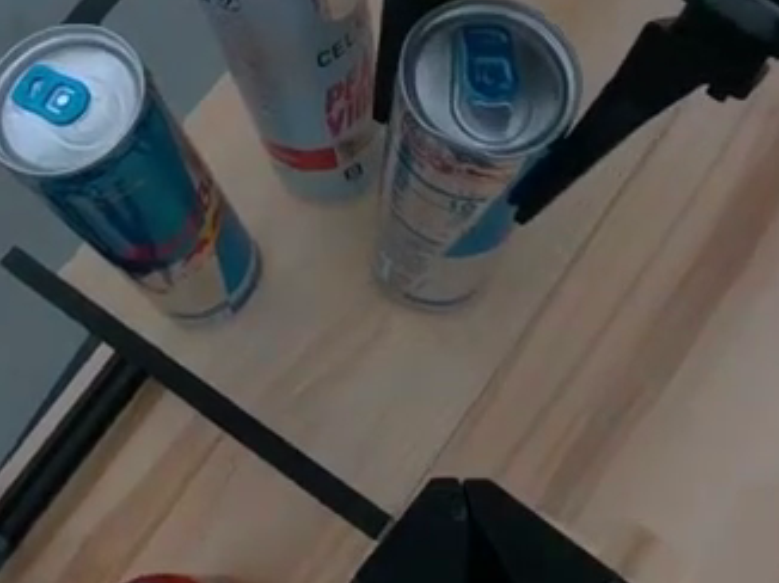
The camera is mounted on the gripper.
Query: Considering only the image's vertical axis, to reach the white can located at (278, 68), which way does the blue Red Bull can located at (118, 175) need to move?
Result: Up.
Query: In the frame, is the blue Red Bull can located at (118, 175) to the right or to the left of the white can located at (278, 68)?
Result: Left.
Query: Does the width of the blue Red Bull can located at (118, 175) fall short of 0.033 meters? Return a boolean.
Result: False
